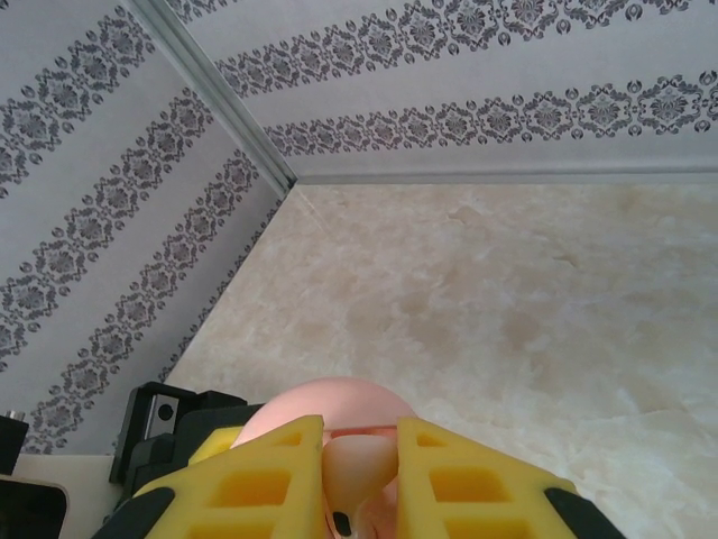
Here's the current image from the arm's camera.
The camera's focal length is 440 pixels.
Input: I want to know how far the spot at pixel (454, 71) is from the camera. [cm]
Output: 53.0 cm.
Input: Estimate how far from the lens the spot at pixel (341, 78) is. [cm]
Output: 62.0 cm.
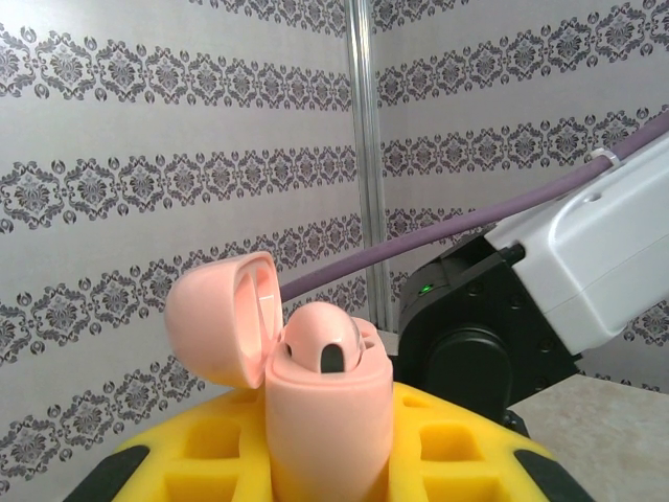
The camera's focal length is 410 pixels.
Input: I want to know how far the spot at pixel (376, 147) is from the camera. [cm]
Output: 82.4 cm.
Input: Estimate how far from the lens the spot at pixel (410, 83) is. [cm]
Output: 75.2 cm.
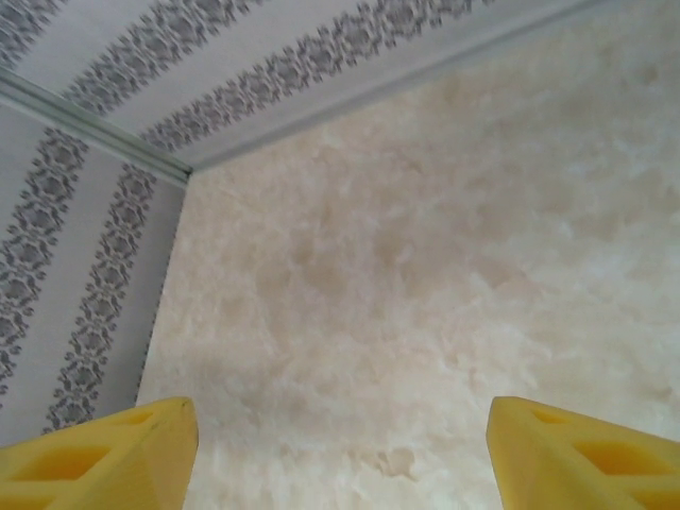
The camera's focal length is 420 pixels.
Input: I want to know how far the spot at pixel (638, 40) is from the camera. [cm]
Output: 36.4 cm.
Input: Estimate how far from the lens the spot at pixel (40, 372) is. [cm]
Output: 66.5 cm.
